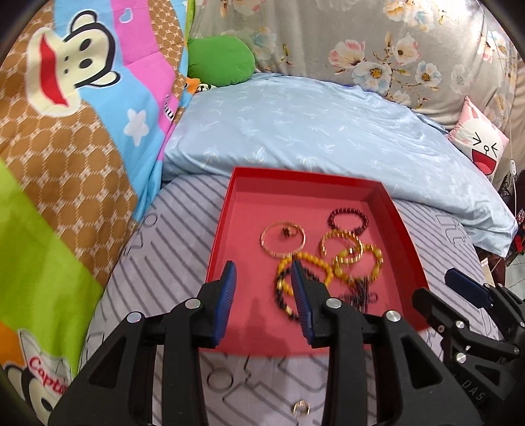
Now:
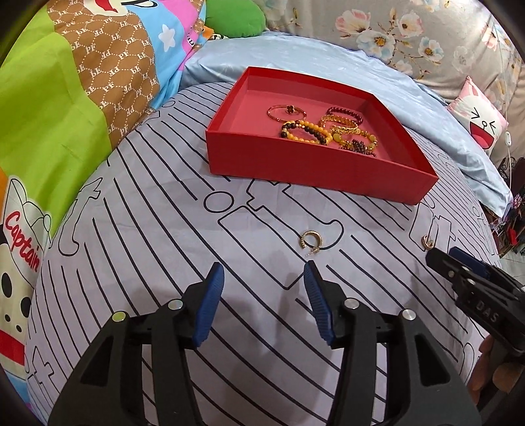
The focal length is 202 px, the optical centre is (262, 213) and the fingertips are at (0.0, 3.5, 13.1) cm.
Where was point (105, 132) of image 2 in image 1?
[91, 280]
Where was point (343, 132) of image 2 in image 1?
[345, 261]
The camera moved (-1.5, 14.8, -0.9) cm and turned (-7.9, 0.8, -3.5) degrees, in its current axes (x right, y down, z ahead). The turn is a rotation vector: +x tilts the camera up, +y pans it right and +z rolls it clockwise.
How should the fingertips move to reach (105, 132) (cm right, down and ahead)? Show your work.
In image 1: (91, 280)
Lens distortion: too large to triangulate
Depth by eye ≈ 18.5 cm
Right of the camera ≈ -20.0 cm
Down from the camera ≈ -10.3 cm
From the fingertips = (right, down, depth) - fingertips = (-20.0, -10.3, 18.5) - (0.0, 3.5, 13.1) = (-20.0, -13.8, 5.4) cm
Between the fingers? no
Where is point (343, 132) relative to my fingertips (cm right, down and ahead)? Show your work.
In image 1: (345, 261)
Lens distortion: too large to triangulate
Depth by eye ≈ 24.8 cm
Right of the camera ≈ 11.3 cm
Down from the camera ≈ -11.2 cm
From the fingertips = (right, down, depth) - fingertips = (11.3, -11.2, 24.8) - (0.0, 3.5, 13.1) = (11.3, -14.7, 11.7) cm
Between the fingers? no
